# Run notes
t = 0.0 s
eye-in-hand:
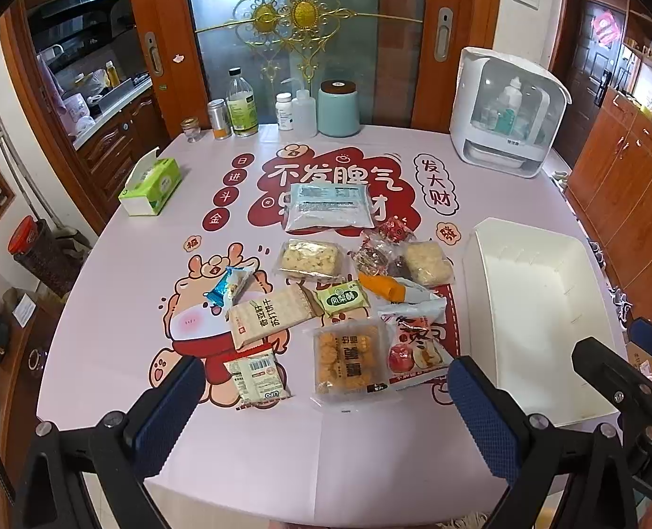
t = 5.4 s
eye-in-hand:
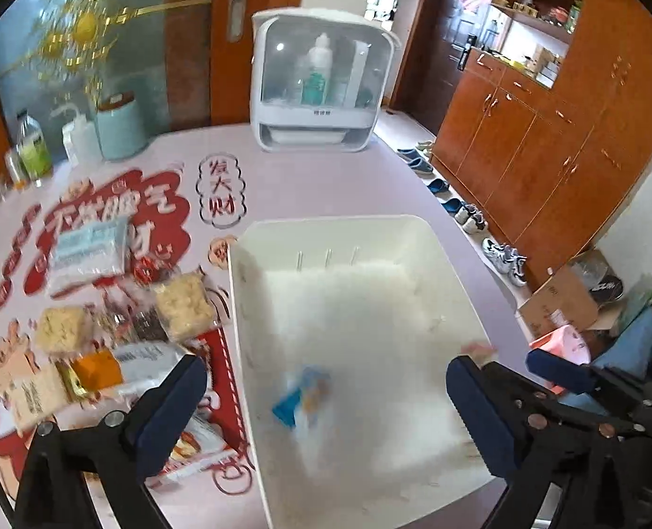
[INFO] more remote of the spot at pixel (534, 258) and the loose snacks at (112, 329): The spot at pixel (534, 258).
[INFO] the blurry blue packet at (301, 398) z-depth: 10.9 in.
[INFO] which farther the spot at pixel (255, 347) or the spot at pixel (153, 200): The spot at pixel (153, 200).
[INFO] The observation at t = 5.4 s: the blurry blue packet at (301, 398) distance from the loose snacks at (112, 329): 8.9 in.
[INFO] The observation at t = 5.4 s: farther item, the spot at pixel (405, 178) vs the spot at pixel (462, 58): The spot at pixel (462, 58).
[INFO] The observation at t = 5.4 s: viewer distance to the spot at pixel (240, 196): 18.1 in.
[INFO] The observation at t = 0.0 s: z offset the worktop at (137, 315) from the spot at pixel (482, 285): 2.1 in.
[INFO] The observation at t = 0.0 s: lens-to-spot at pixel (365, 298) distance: 16.1 in.
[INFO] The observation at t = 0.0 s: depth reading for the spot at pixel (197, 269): 18.0 in.
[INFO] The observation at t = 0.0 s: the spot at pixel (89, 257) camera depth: 19.2 in.
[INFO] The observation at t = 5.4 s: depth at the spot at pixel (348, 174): 21.6 in.
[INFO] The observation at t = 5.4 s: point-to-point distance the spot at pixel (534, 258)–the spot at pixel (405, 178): 54.7 in.
